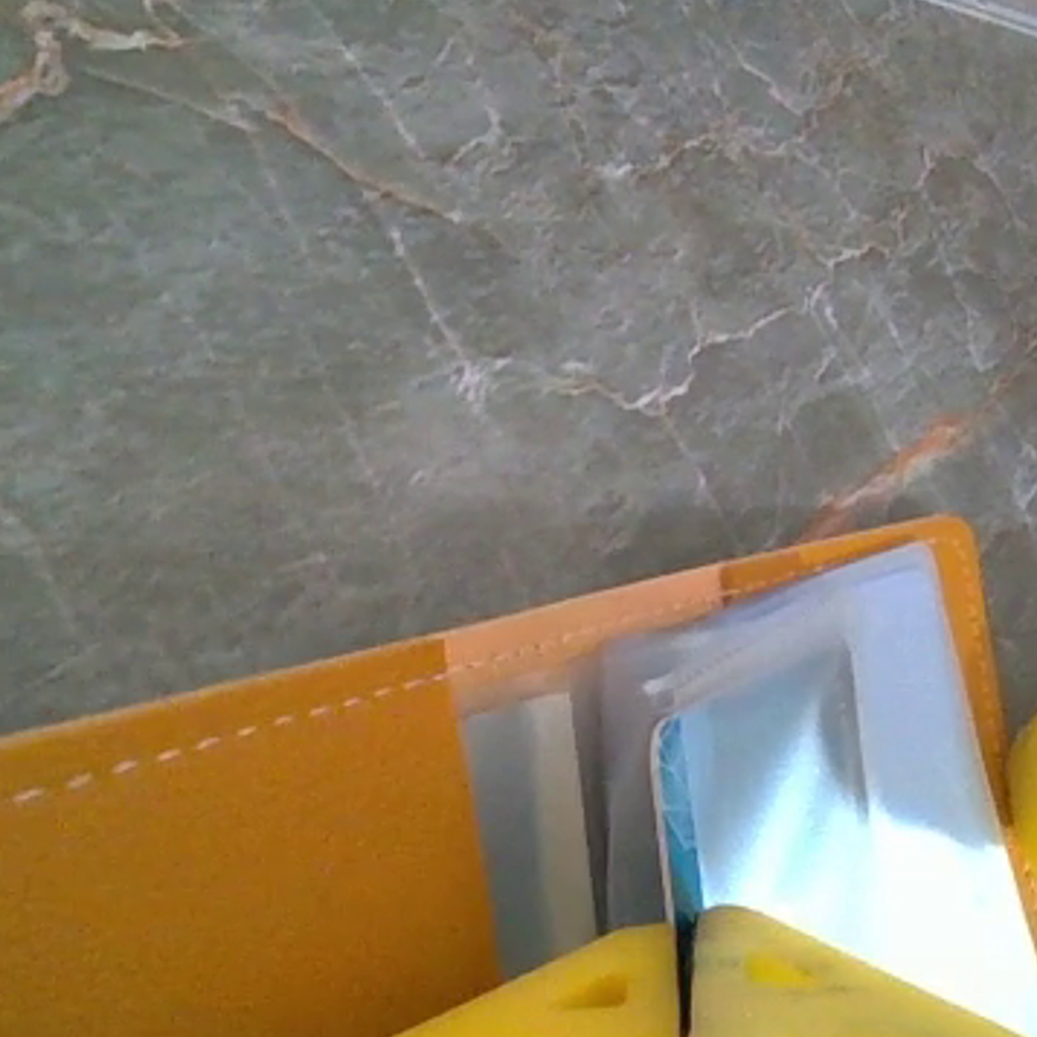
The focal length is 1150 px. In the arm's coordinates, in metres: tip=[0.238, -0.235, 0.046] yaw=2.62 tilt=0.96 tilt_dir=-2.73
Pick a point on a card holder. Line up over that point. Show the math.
Card holder: at (71, 936)
Where the gripper would land: (508, 955)
Gap right in the picture: about -0.042 m
Gap up in the picture: about 0.003 m
Picture right, in the arm's axes = (cos(yaw), sin(yaw)) = (cos(2.62), sin(2.62)) = (-0.867, 0.498)
Picture up, in the arm's axes = (-sin(yaw), cos(yaw)) = (-0.498, -0.867)
Move = gap right * picture right + gap up * picture up = -0.042 * (-0.867, 0.498) + 0.003 * (-0.498, -0.867) = (0.035, -0.024) m
New position = tip + move = (0.238, -0.235) + (0.035, -0.024) = (0.273, -0.259) m
Length of the move = sqrt(0.035^2 + (-0.024)^2) = 0.042 m
Lined up already (within 0.02 m)? 0.042 >= 0.02, so no
